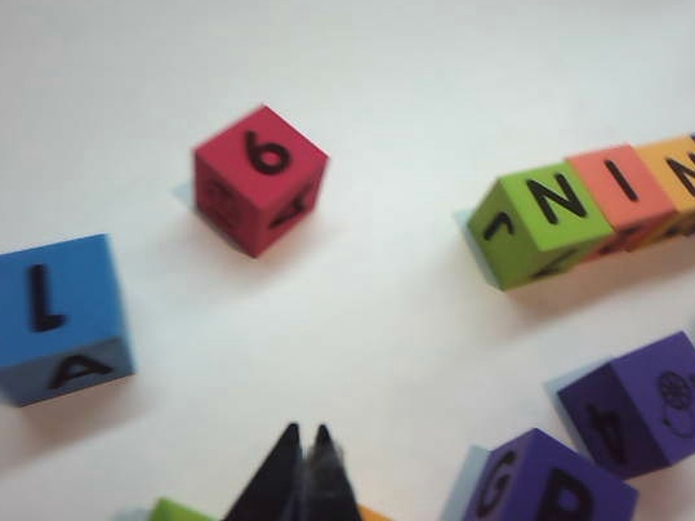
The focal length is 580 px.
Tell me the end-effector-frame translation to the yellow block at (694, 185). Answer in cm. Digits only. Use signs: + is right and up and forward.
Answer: [+20.6, -7.8, +25.6]
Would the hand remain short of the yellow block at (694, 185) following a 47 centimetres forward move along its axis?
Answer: No
